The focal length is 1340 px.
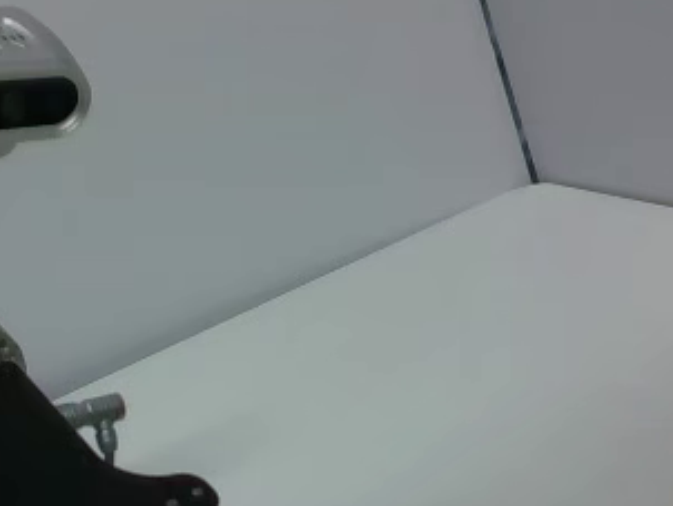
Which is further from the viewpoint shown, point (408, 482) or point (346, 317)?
point (346, 317)

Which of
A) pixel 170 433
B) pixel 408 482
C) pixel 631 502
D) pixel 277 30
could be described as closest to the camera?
pixel 631 502

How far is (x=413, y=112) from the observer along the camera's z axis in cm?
90.0

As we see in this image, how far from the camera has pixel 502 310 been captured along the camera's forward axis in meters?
0.738

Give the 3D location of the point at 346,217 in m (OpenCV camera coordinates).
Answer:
(0.007, -0.024, 0.900)

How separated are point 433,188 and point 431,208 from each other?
0.045 ft

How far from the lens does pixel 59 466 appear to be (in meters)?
0.360

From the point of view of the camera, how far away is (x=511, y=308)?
0.737m

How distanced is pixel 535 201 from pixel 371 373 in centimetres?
23.4

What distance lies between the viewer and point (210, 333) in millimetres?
862

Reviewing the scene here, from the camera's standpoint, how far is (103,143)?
0.831 meters

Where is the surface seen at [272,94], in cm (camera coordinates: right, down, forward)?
(-4.0, -10.0, 86.3)

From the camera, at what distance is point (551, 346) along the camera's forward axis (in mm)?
674

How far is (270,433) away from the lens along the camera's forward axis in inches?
26.90

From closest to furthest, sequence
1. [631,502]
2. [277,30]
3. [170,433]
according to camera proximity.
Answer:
[631,502]
[170,433]
[277,30]

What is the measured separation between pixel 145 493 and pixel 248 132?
526 mm

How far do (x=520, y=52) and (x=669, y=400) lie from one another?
35.5 cm

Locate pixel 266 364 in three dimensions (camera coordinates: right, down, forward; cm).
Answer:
(-4.0, 6.4, 77.7)

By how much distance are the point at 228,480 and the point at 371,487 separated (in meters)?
0.084

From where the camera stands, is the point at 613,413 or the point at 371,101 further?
the point at 371,101

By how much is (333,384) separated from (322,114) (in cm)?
22.6

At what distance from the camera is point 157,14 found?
82.4 centimetres

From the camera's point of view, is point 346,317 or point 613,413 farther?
point 346,317
